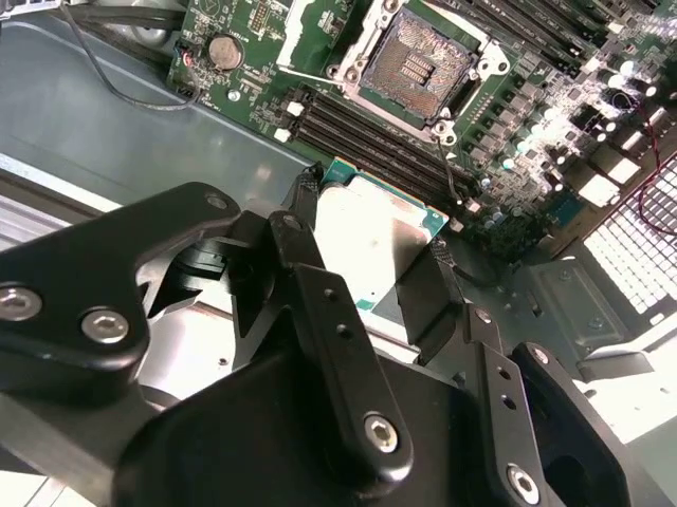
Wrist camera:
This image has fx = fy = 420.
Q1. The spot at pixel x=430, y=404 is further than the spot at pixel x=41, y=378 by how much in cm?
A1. 2.7

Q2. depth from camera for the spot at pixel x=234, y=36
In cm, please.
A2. 26.4

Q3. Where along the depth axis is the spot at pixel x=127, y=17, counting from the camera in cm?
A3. 26.7

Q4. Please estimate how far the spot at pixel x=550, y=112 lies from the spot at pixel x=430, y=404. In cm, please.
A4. 26.2

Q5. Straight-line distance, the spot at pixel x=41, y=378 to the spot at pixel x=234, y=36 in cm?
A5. 25.9

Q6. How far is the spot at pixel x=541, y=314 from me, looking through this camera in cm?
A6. 27.1

